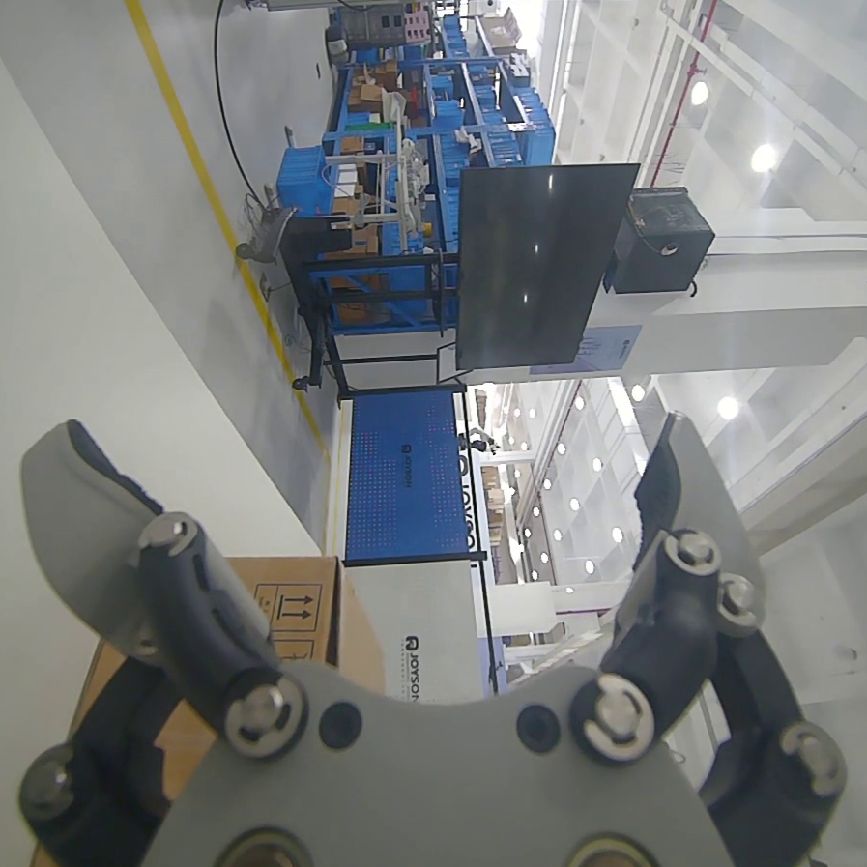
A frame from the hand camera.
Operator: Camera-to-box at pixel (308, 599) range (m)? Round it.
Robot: 0.3 meters
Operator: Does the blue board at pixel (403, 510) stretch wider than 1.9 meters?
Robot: No
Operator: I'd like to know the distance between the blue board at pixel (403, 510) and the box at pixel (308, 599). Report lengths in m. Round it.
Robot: 3.2 meters
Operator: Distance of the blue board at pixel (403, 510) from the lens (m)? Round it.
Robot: 3.5 meters
